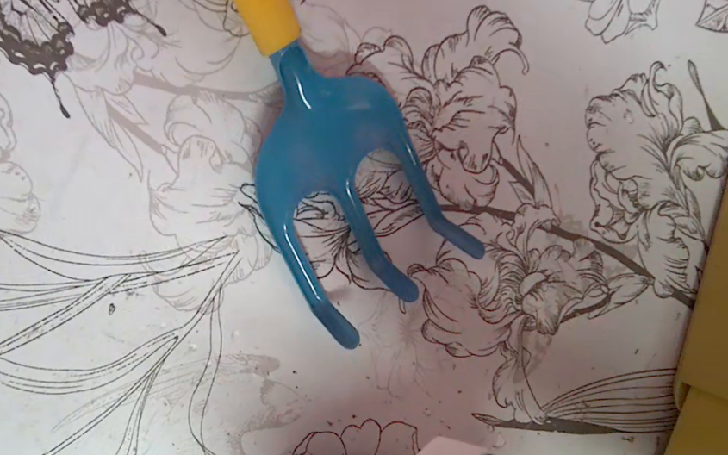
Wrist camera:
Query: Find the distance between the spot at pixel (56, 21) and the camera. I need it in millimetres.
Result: About 195 millimetres.
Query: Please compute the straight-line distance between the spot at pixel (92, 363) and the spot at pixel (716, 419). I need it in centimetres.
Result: About 31.7 centimetres, straight-line.
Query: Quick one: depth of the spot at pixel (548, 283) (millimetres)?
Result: Approximately 310 millimetres.
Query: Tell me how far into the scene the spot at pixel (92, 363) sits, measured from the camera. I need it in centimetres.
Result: Looks like 21.2 centimetres.
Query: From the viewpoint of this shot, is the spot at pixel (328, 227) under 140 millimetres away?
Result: nope
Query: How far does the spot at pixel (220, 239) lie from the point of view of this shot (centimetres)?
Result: Approximately 23.0 centimetres.
